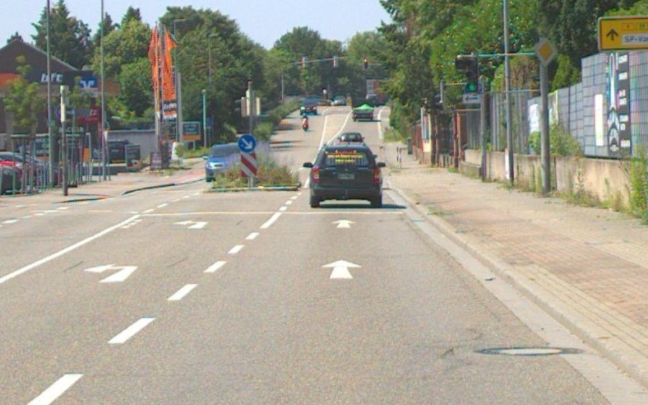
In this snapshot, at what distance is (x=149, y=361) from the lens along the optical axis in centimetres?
1893

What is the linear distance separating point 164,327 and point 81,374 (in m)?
4.57

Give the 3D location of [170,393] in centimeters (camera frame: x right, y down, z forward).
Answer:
(-91, 112, 1670)

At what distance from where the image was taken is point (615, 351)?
19650 mm

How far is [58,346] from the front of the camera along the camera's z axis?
20687 mm

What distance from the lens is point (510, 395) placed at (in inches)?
639

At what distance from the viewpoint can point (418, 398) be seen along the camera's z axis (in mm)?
16126

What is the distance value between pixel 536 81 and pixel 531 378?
6130cm

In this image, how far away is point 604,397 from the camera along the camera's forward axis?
16.1m

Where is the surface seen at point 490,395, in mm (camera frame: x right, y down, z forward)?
(962, 1104, 16235)

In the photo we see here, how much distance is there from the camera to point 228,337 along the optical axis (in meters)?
21.3

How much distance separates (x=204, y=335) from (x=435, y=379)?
179 inches

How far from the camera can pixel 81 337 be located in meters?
21.7

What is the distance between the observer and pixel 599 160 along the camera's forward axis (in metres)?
60.4

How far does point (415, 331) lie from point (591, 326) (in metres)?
1.50

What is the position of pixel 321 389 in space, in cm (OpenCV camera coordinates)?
(-1, 110, 1669)

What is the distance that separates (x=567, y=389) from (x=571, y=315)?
7.44 m
